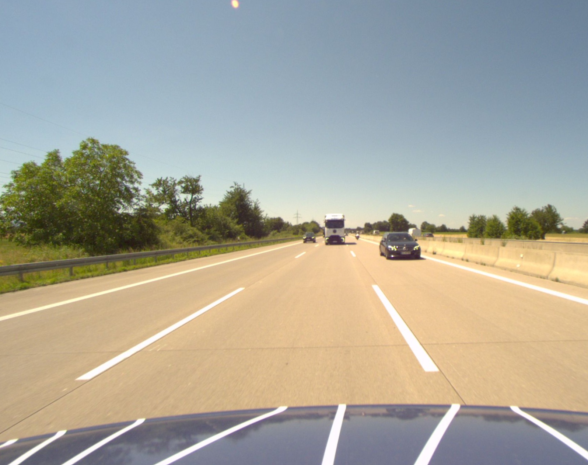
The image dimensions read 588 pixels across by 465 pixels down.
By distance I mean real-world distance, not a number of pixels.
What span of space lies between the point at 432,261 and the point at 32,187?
98.4 ft

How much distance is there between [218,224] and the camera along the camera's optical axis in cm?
5438

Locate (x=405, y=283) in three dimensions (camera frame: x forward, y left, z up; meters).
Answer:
(10.21, -3.61, -1.62)

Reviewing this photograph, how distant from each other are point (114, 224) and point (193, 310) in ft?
92.1

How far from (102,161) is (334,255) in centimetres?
2121

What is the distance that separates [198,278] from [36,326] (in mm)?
6408

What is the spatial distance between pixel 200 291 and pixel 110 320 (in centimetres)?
324

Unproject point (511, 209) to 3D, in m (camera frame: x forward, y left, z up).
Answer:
(52.07, -37.03, 3.86)

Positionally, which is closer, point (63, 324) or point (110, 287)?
point (63, 324)

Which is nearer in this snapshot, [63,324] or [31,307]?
[63,324]

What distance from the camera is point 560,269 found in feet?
27.8

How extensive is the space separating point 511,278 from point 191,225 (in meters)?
50.3

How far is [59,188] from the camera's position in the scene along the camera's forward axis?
3170 centimetres

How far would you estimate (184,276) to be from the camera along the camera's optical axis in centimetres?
1455

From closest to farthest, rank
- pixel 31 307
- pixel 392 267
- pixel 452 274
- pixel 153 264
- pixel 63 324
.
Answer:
pixel 63 324 → pixel 31 307 → pixel 452 274 → pixel 392 267 → pixel 153 264

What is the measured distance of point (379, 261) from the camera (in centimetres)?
1763

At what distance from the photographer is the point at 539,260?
947cm

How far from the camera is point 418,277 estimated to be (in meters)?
11.3

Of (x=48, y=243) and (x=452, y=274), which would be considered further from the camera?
(x=48, y=243)

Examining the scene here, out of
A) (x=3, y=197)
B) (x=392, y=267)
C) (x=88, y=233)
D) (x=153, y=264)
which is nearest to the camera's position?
(x=392, y=267)

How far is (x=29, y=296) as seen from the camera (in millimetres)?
11065

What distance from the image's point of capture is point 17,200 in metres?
28.4

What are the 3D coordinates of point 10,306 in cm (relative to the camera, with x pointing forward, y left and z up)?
(947, 690, -187)
